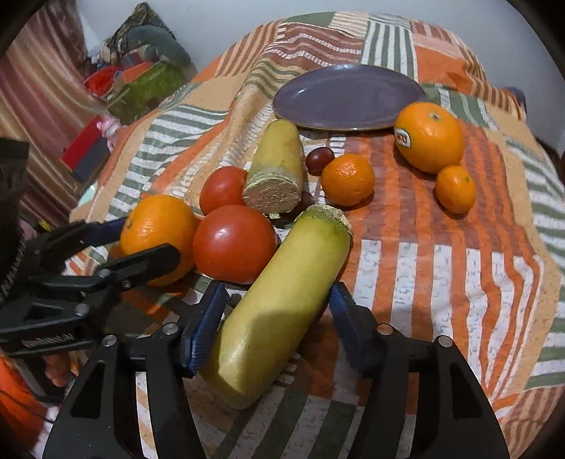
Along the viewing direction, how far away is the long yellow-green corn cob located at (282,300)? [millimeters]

93

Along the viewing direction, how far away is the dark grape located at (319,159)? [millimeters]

166

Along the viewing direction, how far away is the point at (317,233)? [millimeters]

110

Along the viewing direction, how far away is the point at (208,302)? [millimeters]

92

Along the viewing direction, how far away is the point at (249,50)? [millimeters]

362

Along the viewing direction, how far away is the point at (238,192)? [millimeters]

144

